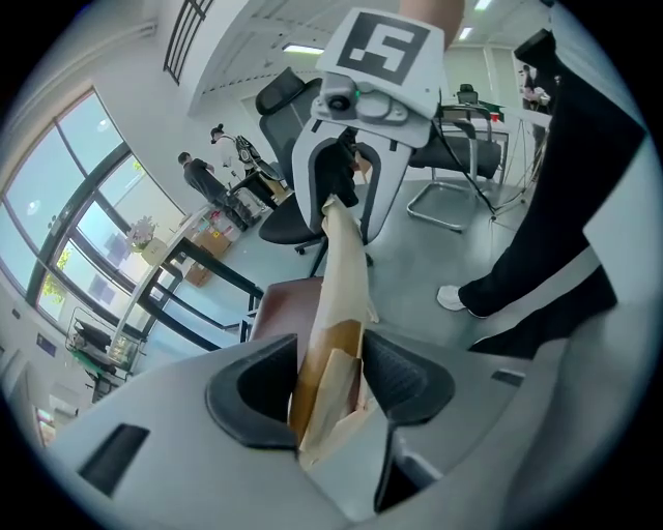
how much further is point (194, 249) than point (312, 190) from the cam
Round it.
43 centimeters
How distant is point (306, 400) from point (323, 224)? Round it.
14 centimeters
Range to point (294, 211)? Round it.
83 centimeters
From the camera, how far is point (306, 400)? Round it.
7 centimeters
checking depth order, point (323, 224) or point (249, 168) nearer the camera?
point (323, 224)
Compute the depth of point (233, 127) in camera coordinates. Round it.
223 centimeters
